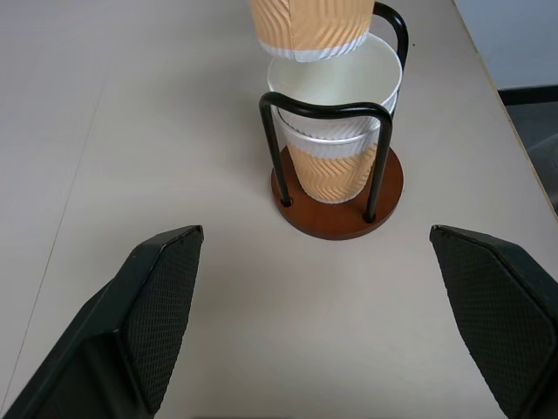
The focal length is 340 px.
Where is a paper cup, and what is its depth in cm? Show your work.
Location: (305, 30)
Edges: (256, 30), (367, 30)
Size in the image = 367 - 256 = 111 px
Actual size ≈ 4.7 cm
Depth = focal length * actual size / size in the image = 340 * 4.7 / 111 = 14.4 cm
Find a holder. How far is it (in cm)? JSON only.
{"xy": [340, 222], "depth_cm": 26.0}
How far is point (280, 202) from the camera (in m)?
0.28
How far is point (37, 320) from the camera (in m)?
0.26
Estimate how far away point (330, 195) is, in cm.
25.5
